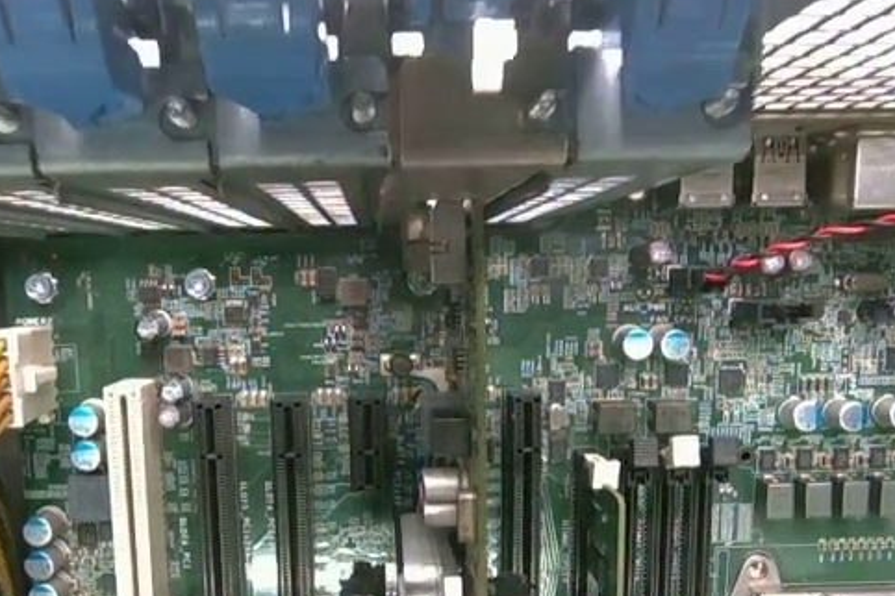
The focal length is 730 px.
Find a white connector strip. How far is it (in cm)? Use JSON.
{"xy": [128, 400], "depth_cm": 18.1}
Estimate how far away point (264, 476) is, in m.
0.198
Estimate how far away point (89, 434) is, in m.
0.189
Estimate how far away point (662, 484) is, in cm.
19.6
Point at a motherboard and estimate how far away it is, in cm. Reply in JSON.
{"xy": [731, 439], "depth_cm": 18.3}
